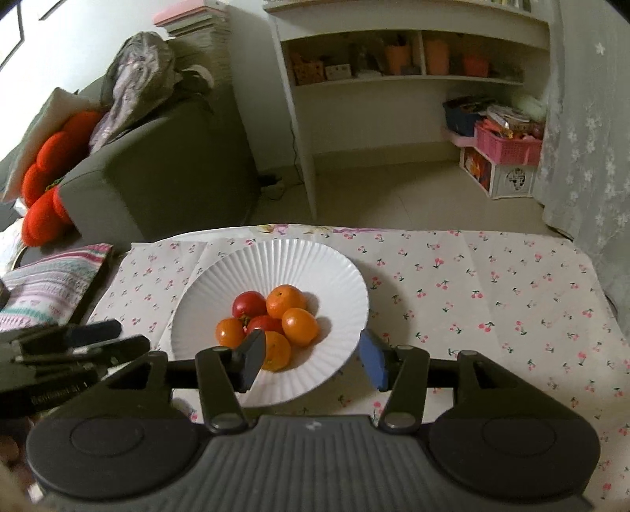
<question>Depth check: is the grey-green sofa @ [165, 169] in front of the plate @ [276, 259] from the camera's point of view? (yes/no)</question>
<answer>No</answer>
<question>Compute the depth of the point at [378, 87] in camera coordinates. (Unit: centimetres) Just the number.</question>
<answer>104.2</answer>
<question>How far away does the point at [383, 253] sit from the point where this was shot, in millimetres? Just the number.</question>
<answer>373</answer>
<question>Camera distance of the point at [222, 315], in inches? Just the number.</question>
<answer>12.7</answer>
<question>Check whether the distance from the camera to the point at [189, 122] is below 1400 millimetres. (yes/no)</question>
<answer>Yes</answer>
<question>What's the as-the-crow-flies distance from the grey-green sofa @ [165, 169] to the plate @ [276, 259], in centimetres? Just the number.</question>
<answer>39.4</answer>
